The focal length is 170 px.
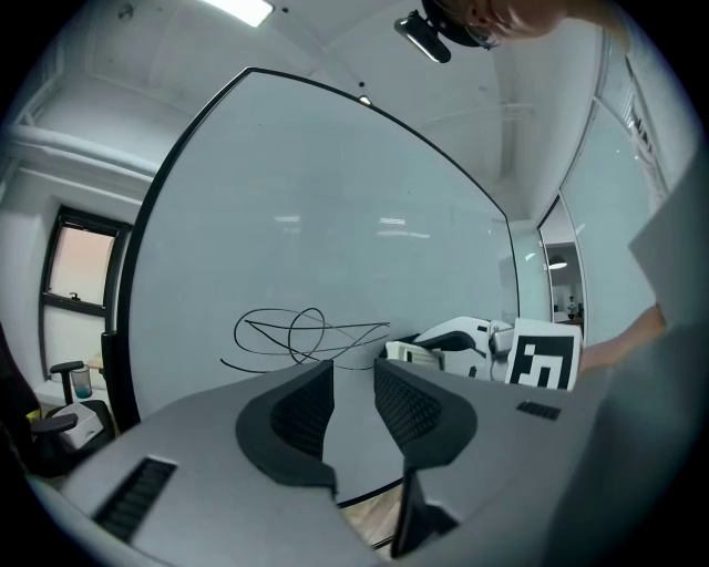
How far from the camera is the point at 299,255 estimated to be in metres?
0.204

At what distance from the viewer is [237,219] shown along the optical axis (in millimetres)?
173

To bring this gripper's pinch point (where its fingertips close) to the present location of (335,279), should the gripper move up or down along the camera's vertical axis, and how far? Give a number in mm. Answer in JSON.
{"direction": "up", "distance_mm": 58}

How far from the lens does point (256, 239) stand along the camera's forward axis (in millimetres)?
182

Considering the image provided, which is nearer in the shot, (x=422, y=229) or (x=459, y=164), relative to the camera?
(x=422, y=229)

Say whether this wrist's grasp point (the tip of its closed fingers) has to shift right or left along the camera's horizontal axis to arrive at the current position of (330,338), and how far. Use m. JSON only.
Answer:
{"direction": "left", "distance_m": 0.039}

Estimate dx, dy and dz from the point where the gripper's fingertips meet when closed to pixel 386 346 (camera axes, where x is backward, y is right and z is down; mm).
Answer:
(-94, 32, 27)

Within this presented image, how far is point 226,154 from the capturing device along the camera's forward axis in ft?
0.550

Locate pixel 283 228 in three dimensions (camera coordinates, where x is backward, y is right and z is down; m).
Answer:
(-0.198, -0.090, -0.069)

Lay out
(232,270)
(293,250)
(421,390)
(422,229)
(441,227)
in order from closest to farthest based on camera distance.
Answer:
(421,390) → (232,270) → (293,250) → (422,229) → (441,227)

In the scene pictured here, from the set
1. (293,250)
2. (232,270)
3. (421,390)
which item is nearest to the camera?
(421,390)

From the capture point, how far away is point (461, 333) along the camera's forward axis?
0.182 metres

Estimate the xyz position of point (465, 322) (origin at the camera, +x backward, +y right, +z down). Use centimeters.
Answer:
(-18.3, 13.8, 4.9)

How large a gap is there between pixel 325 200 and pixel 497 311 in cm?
63.4

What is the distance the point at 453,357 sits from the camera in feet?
0.719

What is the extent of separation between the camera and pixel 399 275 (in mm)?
274

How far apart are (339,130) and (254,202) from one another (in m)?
0.234

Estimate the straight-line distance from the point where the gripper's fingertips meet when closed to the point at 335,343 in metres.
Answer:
0.110

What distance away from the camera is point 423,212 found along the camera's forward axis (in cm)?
33.2

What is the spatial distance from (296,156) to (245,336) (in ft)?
0.863

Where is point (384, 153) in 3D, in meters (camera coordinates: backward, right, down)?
(-0.307, 0.066, -0.281)

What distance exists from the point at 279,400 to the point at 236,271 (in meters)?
0.167

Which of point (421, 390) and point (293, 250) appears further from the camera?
point (293, 250)

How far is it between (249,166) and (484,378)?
0.390 metres

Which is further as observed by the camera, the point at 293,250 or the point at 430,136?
the point at 430,136

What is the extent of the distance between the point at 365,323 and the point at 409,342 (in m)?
0.071

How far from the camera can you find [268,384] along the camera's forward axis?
2.45 inches
